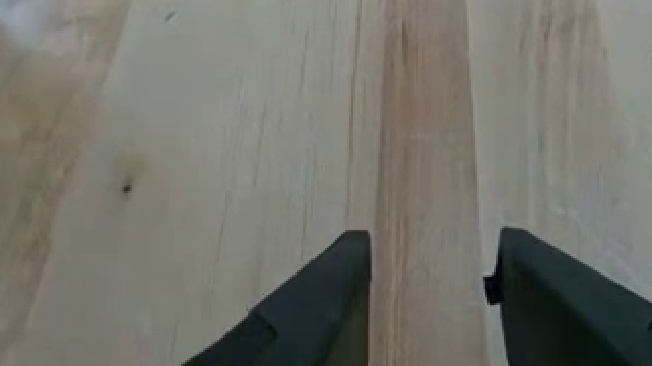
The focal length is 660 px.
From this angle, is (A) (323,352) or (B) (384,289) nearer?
(A) (323,352)

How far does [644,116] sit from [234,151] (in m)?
0.127

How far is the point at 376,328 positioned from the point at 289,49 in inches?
4.16

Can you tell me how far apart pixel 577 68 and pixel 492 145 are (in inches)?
1.55

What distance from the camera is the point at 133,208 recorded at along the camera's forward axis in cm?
21.1

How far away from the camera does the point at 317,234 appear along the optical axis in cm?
19.2

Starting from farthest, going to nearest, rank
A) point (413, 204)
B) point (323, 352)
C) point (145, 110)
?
point (145, 110)
point (413, 204)
point (323, 352)

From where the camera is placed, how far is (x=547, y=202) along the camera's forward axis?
0.181 metres

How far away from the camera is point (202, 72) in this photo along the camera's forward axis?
235 mm

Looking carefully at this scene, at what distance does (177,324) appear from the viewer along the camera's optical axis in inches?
7.39

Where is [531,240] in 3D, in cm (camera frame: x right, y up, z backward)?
(3.1, -0.9, -9.8)

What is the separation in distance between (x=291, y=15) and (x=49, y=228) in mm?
109

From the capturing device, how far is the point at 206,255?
0.197 meters

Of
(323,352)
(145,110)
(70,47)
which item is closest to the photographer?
(323,352)

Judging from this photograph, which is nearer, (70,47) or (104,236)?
(104,236)

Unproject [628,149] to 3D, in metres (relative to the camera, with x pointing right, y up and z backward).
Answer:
(0.087, 0.010, -0.183)

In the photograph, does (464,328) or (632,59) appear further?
(632,59)

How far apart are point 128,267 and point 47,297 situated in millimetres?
25

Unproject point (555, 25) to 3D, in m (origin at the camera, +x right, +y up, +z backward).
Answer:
(0.077, 0.053, -0.212)

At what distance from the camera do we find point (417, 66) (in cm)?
21.5

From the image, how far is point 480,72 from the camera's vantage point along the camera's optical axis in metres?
0.209

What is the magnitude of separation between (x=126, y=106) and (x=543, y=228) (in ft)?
0.479

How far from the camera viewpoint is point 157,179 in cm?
21.5
